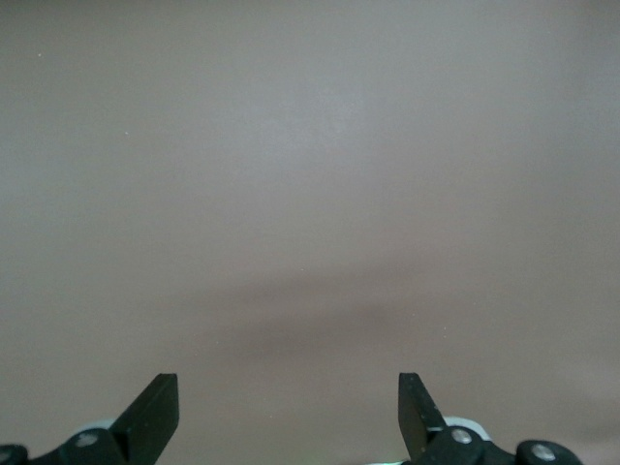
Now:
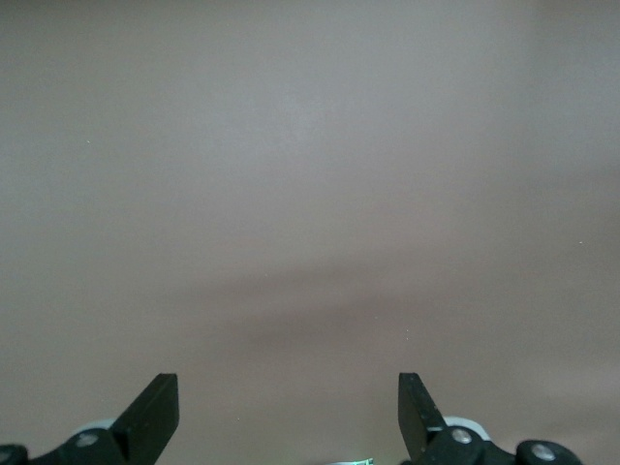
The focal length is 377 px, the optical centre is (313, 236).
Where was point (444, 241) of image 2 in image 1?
[484, 236]
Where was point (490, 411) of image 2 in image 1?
[530, 412]
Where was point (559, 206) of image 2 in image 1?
[605, 201]
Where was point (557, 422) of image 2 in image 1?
[601, 426]
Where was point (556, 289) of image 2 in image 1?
[601, 286]
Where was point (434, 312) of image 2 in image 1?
[473, 309]
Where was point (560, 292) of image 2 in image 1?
[605, 289]
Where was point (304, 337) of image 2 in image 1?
[340, 333]
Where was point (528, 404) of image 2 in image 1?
[570, 406]
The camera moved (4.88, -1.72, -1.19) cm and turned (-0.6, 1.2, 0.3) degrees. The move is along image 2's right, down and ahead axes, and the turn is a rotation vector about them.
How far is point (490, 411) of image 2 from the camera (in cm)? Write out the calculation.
Same point in image 1: (530, 412)
Lens distortion: small
Without the rotation = (530, 412) rotated by (0.6, -1.2, -0.3) degrees = (520, 404)
Shift in x = 520 - 490 = 30 px
Pixels from centre = 520 - 313 = 207 px
Depth = (focal length · move right - pixels from centre · move ahead) / shift = (377 · 4.88 - 207 · (-1.19)) / 30 = (1839.76 - (-246.33)) / 30 = 2086.09 / 30 = 69.5 cm
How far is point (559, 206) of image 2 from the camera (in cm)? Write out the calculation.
Same point in image 1: (605, 201)
Lens distortion: small
Without the rotation = (605, 201) rotated by (0.6, -1.2, -0.3) degrees = (593, 196)
Shift in x = 593 - 559 = 34 px
Pixels from centre = 593 - 313 = 280 px
Depth = (focal length · move right - pixels from centre · move ahead) / shift = (377 · 4.88 - 280 · (-1.19)) / 34 = (1839.76 - (-333.2)) / 34 = 2172.96 / 34 = 63.9 cm
